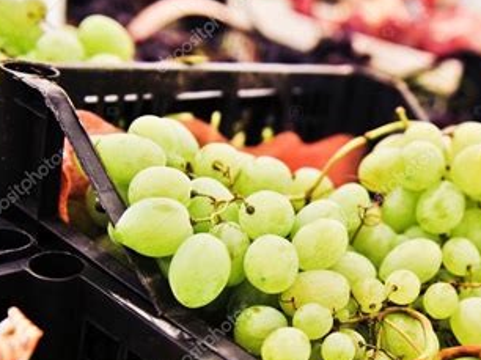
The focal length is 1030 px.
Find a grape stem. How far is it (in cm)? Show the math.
Position in the image: (359, 145)
Endpoints: (305, 192), (404, 113)
Apparent size = √((404 - 305)² + (192 - 113)²) = 127 px
Actual size ≈ 4.4 cm
Depth = focal length · actual size / apparent size = 1030 · 4.4 / 127 = 35.7 cm
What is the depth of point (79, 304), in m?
0.30
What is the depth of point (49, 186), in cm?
32.4
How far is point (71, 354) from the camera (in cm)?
30.5
